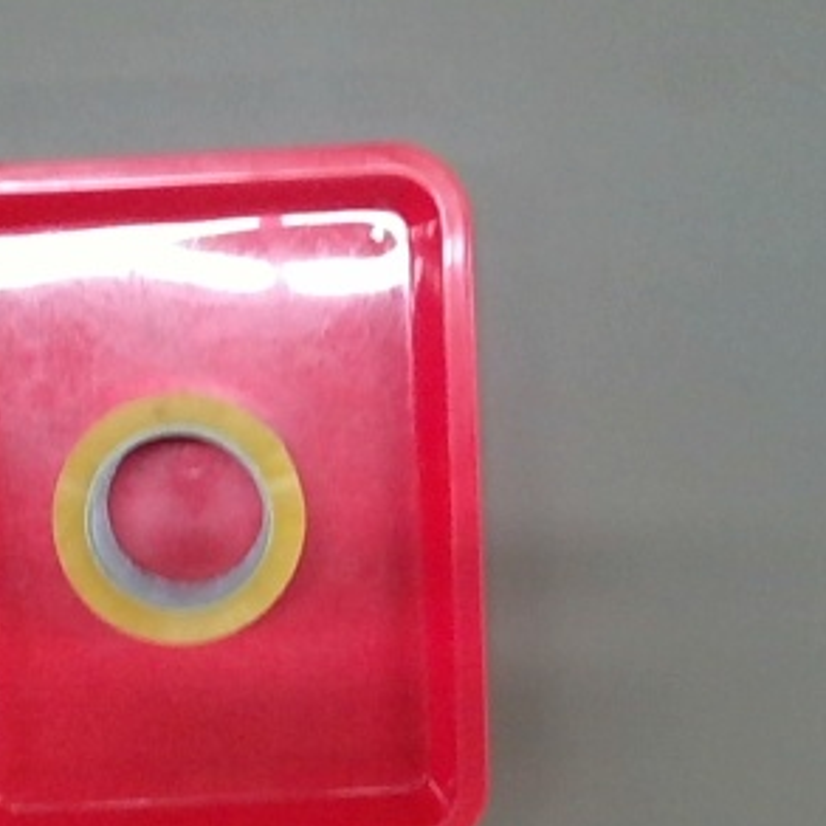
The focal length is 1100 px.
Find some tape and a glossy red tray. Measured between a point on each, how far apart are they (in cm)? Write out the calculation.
Tape: pixel (153, 607), depth ≈ 48.6 cm
Glossy red tray: pixel (184, 376), depth ≈ 52.3 cm
Gap in the image plane ≈ 10.7 cm
Depth gap = 52.3 − 48.6 = 3.7 cm
Distance = √(gap in the image plane² + depth gap²) = √(10.7² + 3.7²) = 11.3 cm
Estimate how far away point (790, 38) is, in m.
0.507
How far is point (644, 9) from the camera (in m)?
0.506
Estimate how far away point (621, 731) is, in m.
0.543
